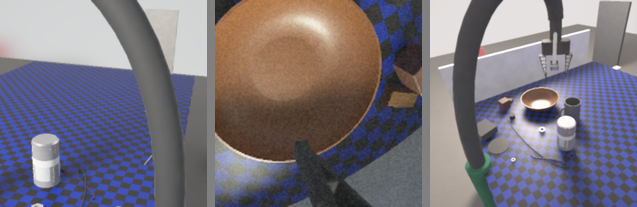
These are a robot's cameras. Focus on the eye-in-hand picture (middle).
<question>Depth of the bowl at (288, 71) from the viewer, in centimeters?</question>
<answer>The camera is 26.1 cm from the bowl at (288, 71).</answer>
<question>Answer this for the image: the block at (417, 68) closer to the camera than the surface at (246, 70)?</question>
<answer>no</answer>
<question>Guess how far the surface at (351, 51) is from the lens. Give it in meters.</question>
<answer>0.262 m from the camera.</answer>
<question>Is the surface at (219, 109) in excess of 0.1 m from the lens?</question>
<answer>yes</answer>
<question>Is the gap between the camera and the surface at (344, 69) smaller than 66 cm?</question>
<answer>yes</answer>
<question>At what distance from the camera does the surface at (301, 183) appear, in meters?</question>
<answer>It's roughly 0.374 m from the lens.</answer>
